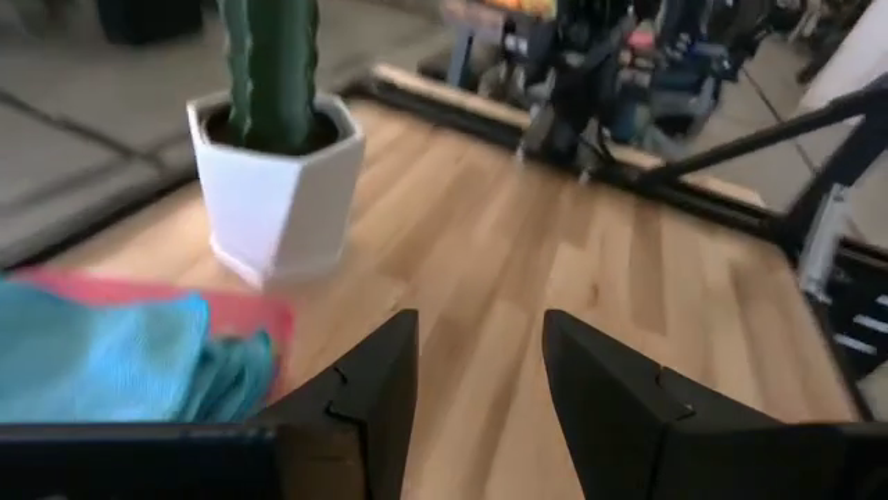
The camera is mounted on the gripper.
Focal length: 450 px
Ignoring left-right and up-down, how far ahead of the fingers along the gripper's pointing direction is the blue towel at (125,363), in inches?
4

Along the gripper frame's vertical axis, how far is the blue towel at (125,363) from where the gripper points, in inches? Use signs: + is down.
3

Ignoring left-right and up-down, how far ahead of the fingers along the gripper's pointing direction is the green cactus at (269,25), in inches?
10

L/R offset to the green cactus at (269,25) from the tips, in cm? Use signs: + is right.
-13

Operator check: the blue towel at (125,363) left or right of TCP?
left

